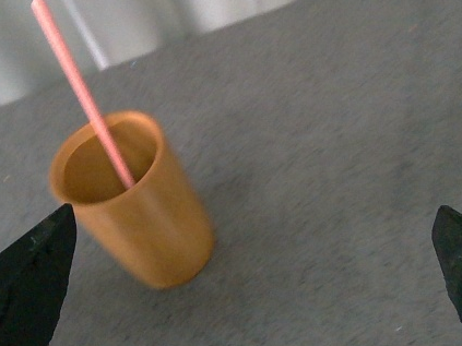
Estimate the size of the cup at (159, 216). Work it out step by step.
Physical size: about 14.9 cm
Edges: (78, 130), (204, 264)
Size in the image = sqrt((204 - 78)^2 + (264 - 130)^2) = 184 px
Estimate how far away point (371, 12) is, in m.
0.513
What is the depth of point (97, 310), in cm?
36.4
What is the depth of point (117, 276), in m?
0.378
